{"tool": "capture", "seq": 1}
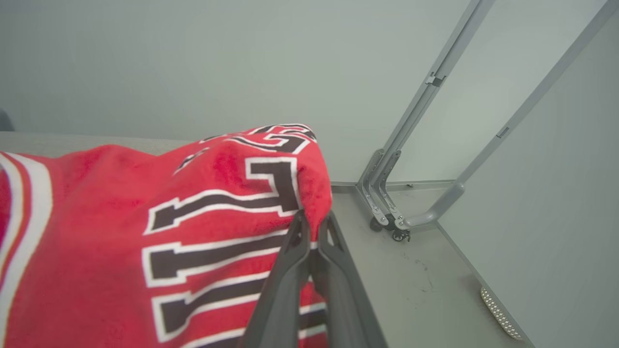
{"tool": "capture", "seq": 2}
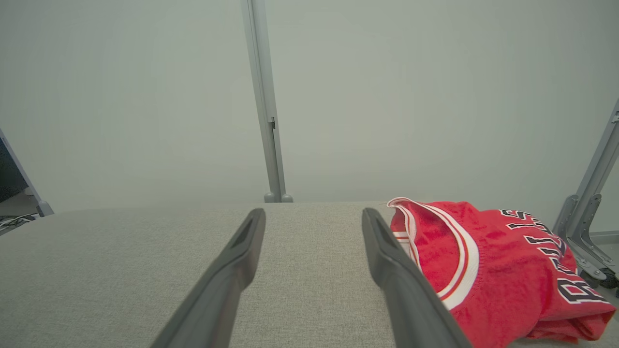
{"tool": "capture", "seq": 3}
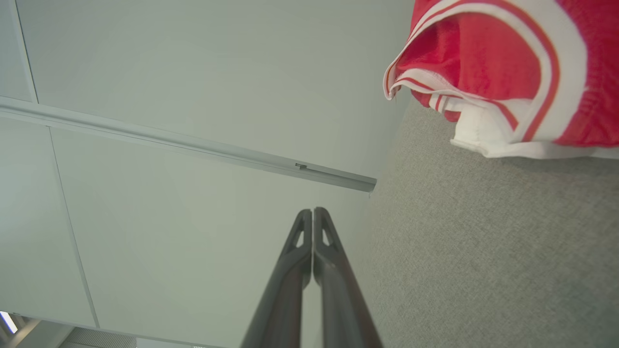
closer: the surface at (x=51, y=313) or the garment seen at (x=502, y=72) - The garment seen at (x=502, y=72)
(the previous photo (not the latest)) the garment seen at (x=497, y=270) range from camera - 231 mm
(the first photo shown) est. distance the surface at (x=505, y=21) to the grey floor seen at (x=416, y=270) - 752 mm
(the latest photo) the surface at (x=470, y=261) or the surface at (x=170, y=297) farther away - The surface at (x=170, y=297)
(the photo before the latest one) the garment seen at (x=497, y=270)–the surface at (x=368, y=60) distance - 601 mm
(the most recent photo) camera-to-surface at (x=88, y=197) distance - 826 mm
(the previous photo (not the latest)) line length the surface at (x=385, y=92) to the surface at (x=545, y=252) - 562 mm
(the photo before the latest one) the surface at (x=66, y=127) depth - 816 mm
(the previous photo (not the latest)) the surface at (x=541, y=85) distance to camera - 621 mm
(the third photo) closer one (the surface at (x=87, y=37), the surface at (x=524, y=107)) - The surface at (x=524, y=107)
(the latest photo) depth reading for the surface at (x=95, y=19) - 567 mm
